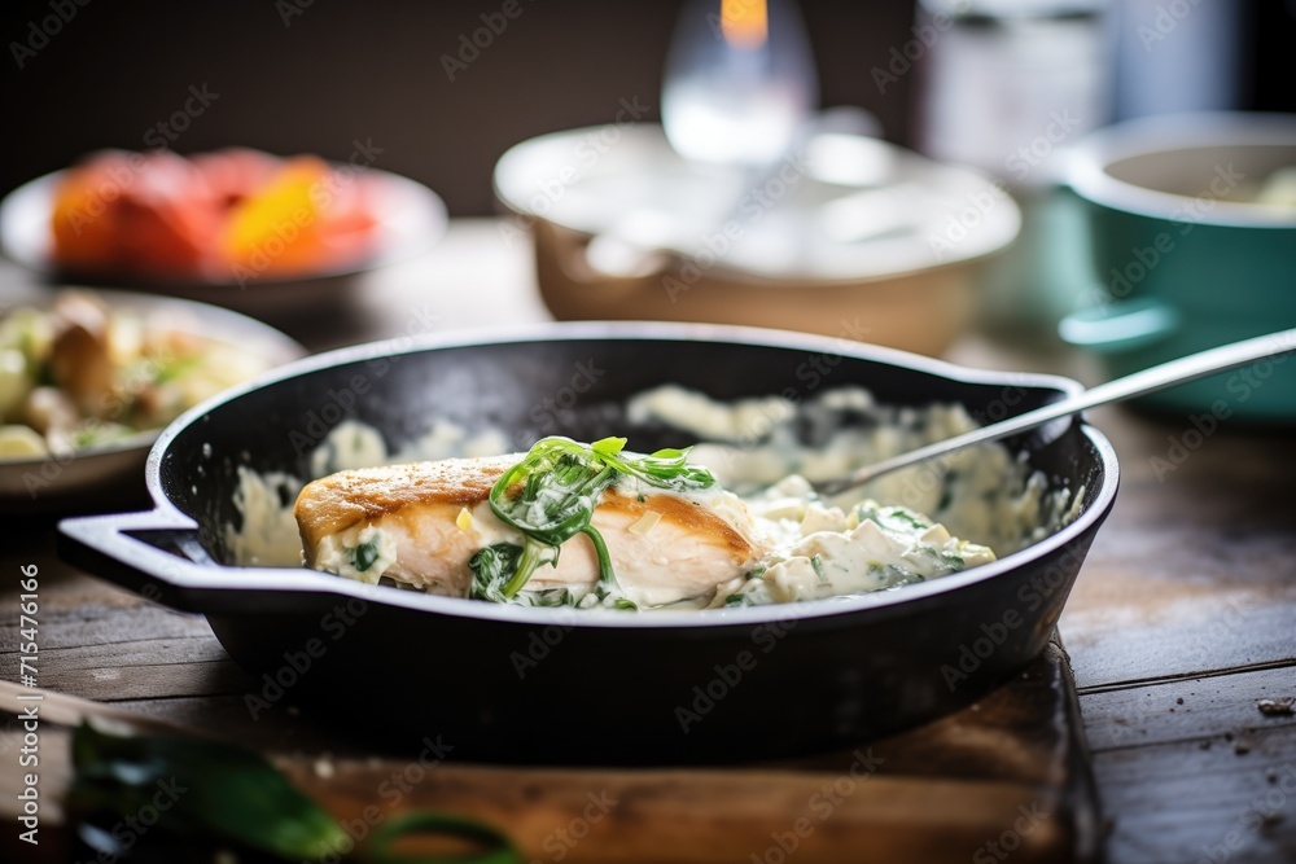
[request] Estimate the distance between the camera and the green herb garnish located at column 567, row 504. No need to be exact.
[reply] 572 millimetres
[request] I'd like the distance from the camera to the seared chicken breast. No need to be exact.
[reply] 566 millimetres
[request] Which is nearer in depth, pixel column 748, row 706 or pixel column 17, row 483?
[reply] pixel column 748, row 706
